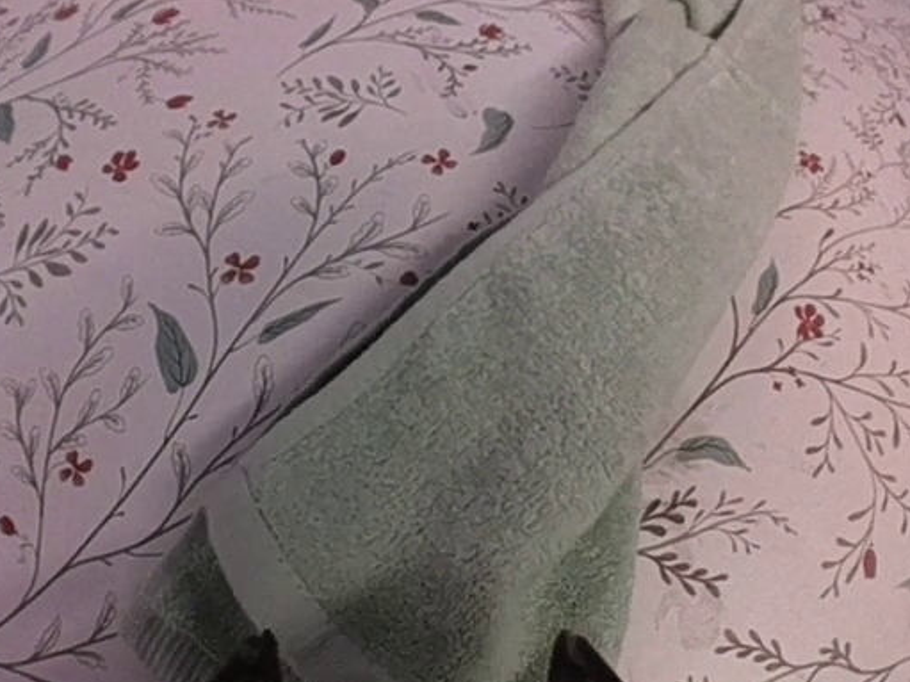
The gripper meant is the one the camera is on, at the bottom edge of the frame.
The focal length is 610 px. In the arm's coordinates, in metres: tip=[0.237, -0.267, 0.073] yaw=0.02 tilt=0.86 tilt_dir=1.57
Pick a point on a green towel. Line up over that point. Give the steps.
Green towel: at (437, 517)
Where the gripper would land: (411, 650)
Offset right in the picture ~ 0.007 m
Offset up in the picture ~ 0.032 m
Picture right, in the arm's axes = (cos(yaw), sin(yaw)) = (cos(0.02), sin(0.02)) = (1.000, 0.020)
Picture up, in the arm's axes = (-sin(yaw), cos(yaw)) = (-0.020, 1.000)
Move = offset right * picture right + offset up * picture up = 0.007 * (1.000, 0.020) + 0.032 * (-0.020, 1.000) = (0.006, 0.032) m
New position = tip + move = (0.237, -0.267) + (0.006, 0.032) = (0.243, -0.235) m
Distance to move = sqrt(0.006**2 + 0.032**2) = 0.033 m
Lined up to begin with (within 0.02 m)? 0.033 >= 0.02, so no
